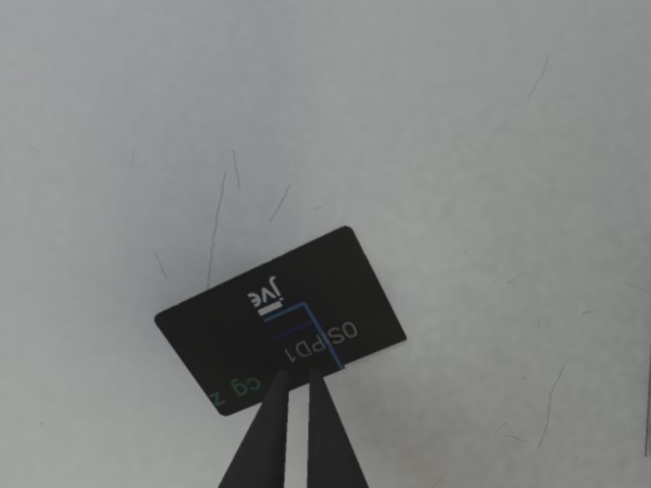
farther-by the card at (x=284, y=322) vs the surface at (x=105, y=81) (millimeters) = 26
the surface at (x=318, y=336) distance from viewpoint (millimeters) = 161
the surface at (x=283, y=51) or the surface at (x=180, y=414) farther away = surface at (x=180, y=414)
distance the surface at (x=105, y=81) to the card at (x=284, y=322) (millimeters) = 103
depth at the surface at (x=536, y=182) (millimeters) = 140
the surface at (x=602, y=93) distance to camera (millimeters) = 130
